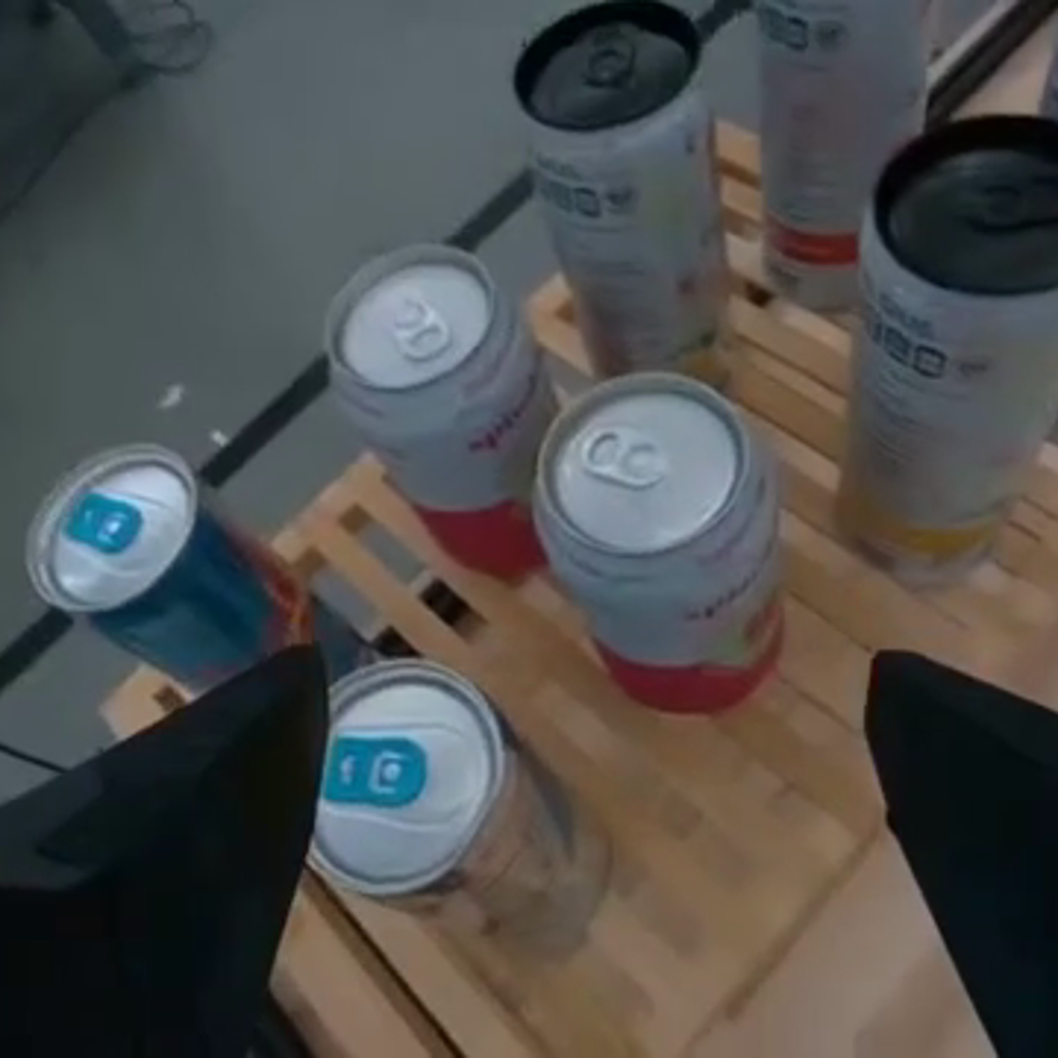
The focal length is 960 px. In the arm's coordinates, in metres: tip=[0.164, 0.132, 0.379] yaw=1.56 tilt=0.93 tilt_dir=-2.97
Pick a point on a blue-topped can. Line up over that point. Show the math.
Blue-topped can: pixel (418, 794)
Going straight down, the gripper lands at: (734, 976)
Error right in the image ≈ -0.058 m
Error up in the image ≈ 0.020 m
Image right, in the arm's axes = (cos(yaw), sin(yaw)) = (cos(1.56), sin(1.56)) = (0.011, 1.000)
Image up, in the arm's axes = (-sin(yaw), cos(yaw)) = (-1.000, 0.011)
Move = error right × image right + error up × image up = -0.058 × (0.011, 1.000) + 0.020 × (-1.000, 0.011) = (-0.021, -0.058) m
Target = tip + move = (0.164, 0.132) + (-0.021, -0.058) = (0.143, 0.074) m
Length of the move = √((-0.021)² + (-0.058)²) = 0.062 m
Lined up to begin with (within 0.02 m)? 0.062 ≥ 0.02, so no
